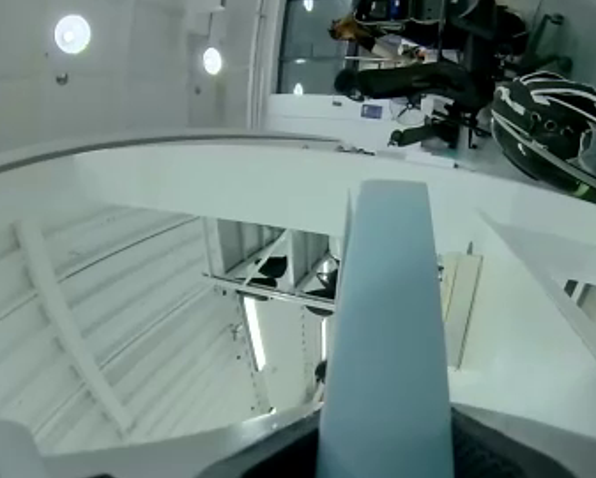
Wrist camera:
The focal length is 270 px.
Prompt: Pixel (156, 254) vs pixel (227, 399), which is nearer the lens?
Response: Looks like pixel (156, 254).

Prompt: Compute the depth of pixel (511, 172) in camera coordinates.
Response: I'd estimate 4.9 feet.

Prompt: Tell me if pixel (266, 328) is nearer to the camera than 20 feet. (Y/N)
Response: Y

